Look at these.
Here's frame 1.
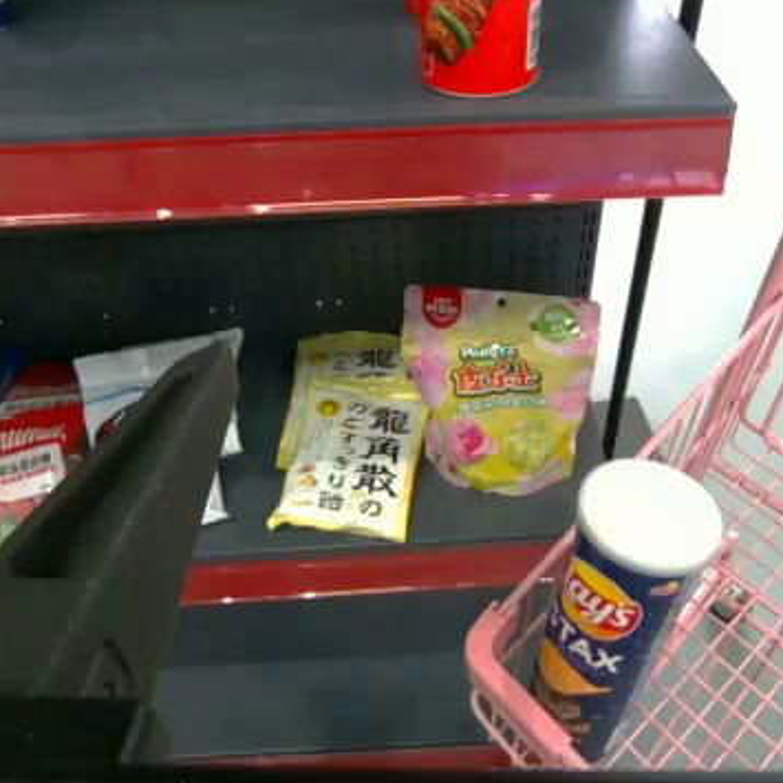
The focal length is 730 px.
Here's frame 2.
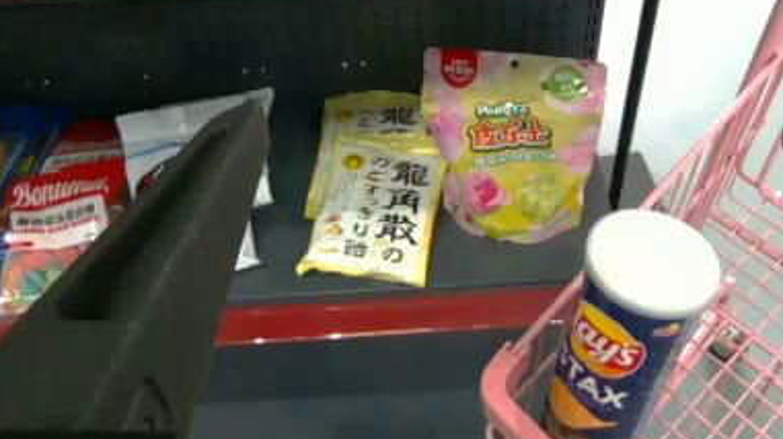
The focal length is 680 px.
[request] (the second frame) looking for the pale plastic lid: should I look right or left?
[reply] right
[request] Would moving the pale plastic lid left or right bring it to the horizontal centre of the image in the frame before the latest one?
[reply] left
